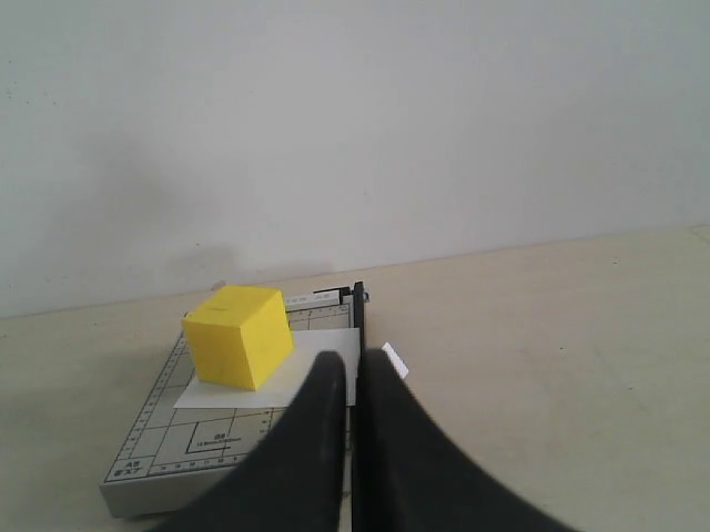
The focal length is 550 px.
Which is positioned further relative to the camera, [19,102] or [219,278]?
[219,278]

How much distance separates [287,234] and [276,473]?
2.045 feet

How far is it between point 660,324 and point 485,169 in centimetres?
24.9

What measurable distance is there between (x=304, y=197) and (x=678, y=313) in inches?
16.22

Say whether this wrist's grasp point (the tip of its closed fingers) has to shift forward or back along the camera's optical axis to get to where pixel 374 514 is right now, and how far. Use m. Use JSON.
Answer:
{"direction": "back", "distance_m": 0.036}

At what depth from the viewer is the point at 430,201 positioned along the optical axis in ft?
2.193

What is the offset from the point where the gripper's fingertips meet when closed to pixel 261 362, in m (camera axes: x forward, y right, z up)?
(0.331, -0.075, -0.068)

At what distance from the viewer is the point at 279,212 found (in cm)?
67.6

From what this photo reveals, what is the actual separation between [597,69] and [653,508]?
17.47 inches

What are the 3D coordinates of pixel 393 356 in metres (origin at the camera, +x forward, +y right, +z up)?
(0.521, 0.038, -0.109)

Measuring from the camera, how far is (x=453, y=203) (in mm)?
670

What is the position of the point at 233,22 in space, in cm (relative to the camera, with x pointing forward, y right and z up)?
(57.7, -12.5, 23.0)

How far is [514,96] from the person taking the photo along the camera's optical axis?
2.006 ft

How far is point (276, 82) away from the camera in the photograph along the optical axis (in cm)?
60.5

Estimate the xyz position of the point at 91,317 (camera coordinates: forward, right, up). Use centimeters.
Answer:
(71.2, -33.8, -9.8)

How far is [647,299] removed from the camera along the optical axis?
549 mm

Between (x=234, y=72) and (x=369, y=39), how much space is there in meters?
0.151

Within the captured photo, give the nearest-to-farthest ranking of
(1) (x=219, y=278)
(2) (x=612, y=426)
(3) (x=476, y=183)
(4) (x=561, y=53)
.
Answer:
(2) (x=612, y=426) < (4) (x=561, y=53) < (3) (x=476, y=183) < (1) (x=219, y=278)

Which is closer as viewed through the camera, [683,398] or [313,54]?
[683,398]

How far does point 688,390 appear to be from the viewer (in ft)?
1.390

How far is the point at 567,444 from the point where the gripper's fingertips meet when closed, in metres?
0.333

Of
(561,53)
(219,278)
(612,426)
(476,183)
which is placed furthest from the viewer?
(219,278)

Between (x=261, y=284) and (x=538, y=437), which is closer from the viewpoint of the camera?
(x=538, y=437)

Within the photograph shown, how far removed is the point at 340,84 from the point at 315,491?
57.6 cm

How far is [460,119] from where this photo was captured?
2.043 feet

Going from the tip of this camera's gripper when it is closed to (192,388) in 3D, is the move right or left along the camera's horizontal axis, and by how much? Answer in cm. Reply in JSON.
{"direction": "left", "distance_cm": 13.6}

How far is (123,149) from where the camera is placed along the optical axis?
641mm
